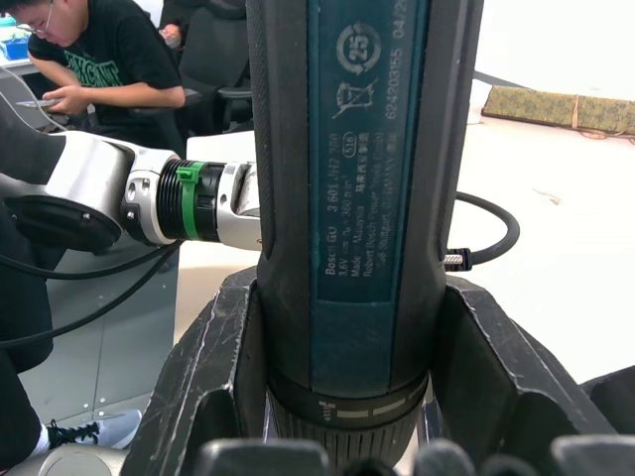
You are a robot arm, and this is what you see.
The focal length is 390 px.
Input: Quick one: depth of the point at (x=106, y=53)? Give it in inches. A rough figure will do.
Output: ~48 inches
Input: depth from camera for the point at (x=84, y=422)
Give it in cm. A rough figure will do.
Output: ~104 centimetres
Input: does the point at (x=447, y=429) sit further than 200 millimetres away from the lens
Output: No
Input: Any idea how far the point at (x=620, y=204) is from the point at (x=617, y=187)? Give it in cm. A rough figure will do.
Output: ~4 centimetres
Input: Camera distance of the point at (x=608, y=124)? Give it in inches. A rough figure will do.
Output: ~22 inches
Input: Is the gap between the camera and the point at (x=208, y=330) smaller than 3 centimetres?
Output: No
